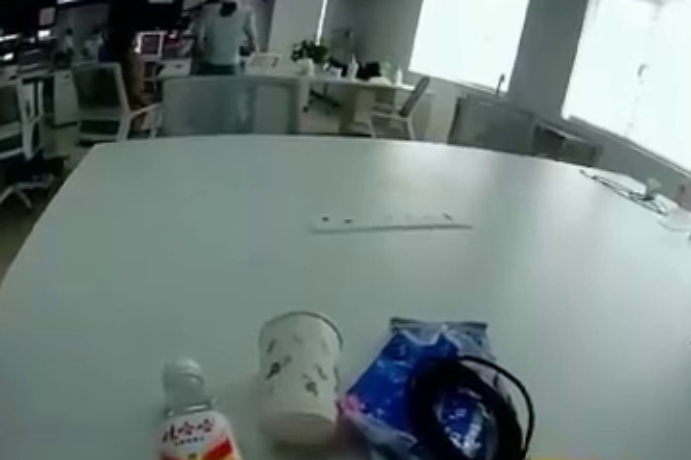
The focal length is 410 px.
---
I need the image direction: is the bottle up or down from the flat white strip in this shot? down
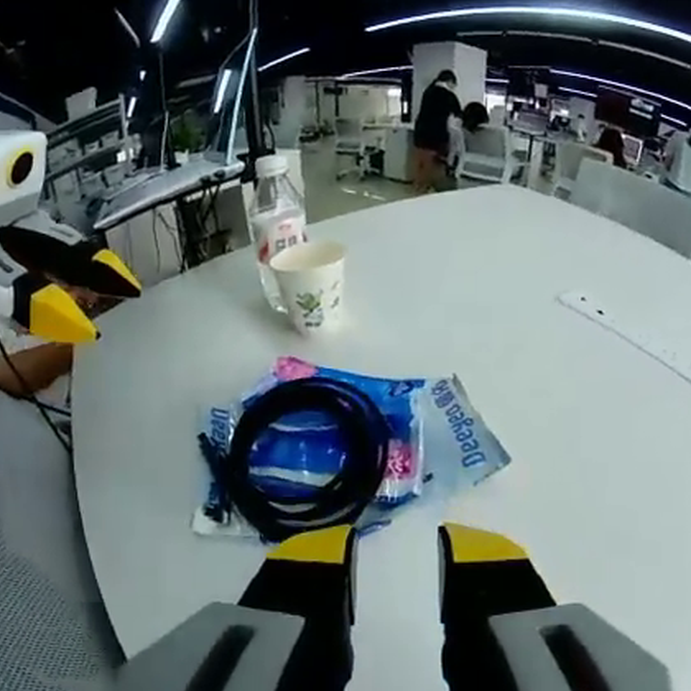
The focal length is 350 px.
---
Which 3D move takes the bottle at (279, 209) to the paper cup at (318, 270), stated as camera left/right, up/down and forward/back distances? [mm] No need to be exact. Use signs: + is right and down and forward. +46, +71, -11
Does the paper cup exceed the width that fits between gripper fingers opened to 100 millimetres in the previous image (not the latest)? No
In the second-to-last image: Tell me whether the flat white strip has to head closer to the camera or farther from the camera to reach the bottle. closer
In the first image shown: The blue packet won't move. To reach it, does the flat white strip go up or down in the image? down
